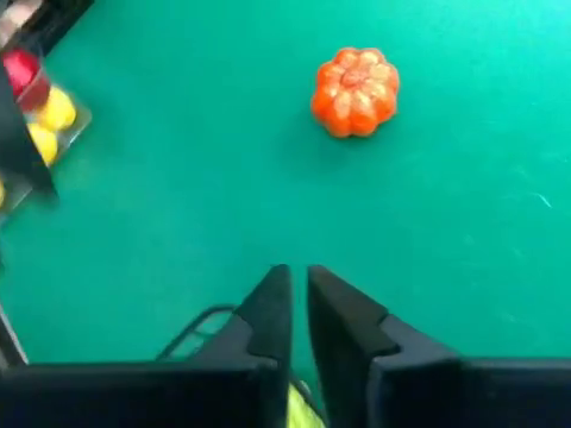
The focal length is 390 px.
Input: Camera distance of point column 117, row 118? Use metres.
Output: Point column 117, row 118 sits about 0.508 m away.
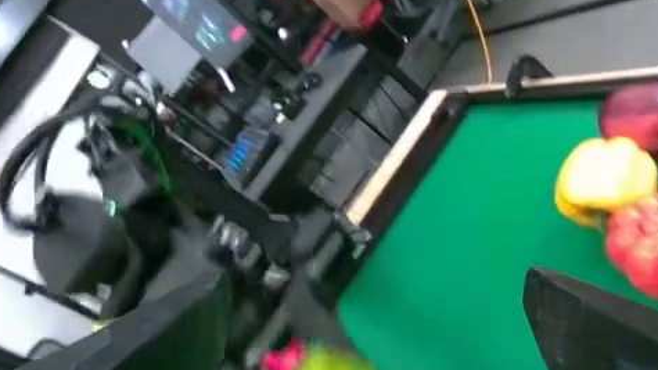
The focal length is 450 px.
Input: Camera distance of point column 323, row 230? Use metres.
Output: Point column 323, row 230 sits about 0.319 m away.
